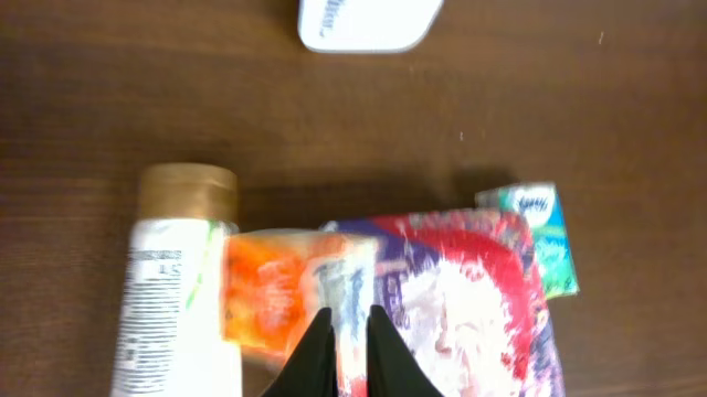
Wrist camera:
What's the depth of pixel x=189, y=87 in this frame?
approx. 8.8 inches
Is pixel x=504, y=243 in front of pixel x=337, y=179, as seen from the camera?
yep
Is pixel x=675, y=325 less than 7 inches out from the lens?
nope
